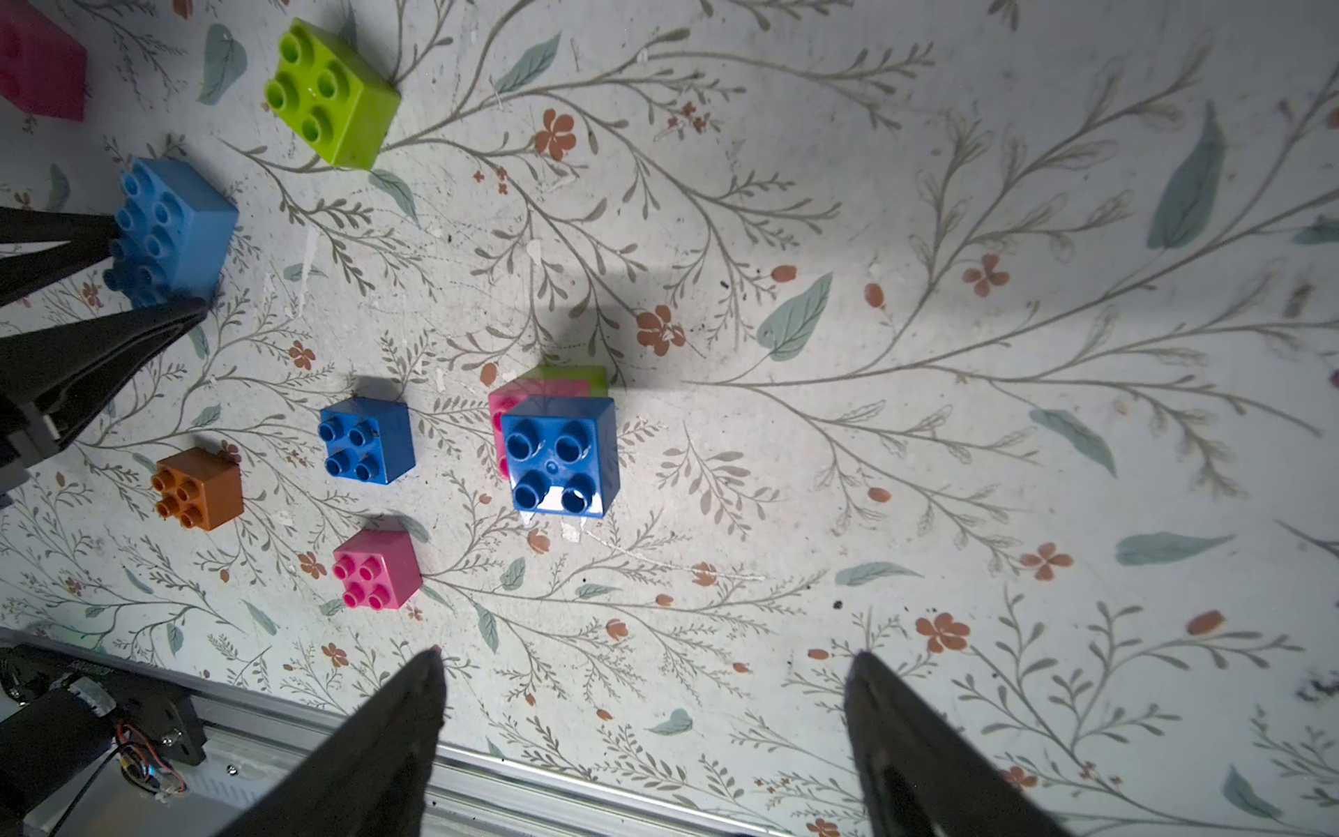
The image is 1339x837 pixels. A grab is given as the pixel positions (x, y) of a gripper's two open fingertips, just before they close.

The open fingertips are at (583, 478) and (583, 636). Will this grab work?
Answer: No

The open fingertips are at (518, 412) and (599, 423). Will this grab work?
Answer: No

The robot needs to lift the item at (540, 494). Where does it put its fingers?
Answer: [[465, 411], [660, 423]]

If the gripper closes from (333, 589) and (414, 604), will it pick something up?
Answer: No

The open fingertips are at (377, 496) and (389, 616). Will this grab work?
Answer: Yes

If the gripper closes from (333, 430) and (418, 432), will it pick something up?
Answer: Yes

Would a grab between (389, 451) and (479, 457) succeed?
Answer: No

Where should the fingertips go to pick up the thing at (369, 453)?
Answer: [[373, 492], [375, 366]]

